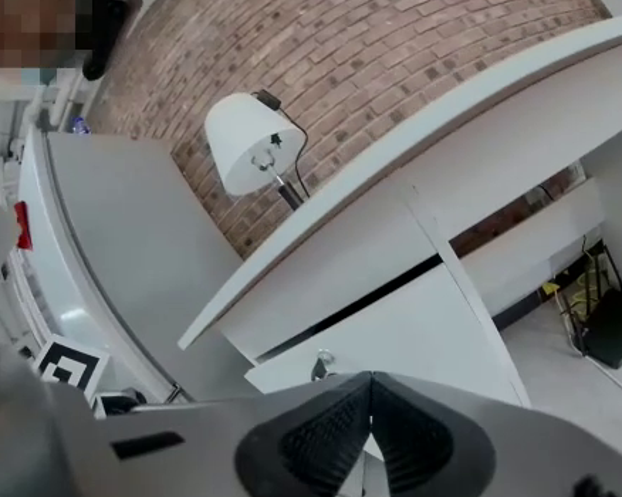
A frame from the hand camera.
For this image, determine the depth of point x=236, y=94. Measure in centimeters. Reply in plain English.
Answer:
Point x=236, y=94 appears at a camera distance of 45.0 centimeters.
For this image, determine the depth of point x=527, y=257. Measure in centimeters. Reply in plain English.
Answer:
Point x=527, y=257 appears at a camera distance of 40.8 centimeters.
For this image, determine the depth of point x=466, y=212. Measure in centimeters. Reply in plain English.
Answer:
Point x=466, y=212 appears at a camera distance of 14.7 centimeters.
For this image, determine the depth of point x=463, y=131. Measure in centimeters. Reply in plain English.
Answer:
Point x=463, y=131 appears at a camera distance of 13.1 centimeters.
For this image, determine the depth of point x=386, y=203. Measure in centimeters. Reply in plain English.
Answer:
Point x=386, y=203 appears at a camera distance of 16.6 centimeters.
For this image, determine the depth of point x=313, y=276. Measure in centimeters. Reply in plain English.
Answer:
Point x=313, y=276 appears at a camera distance of 21.7 centimeters.
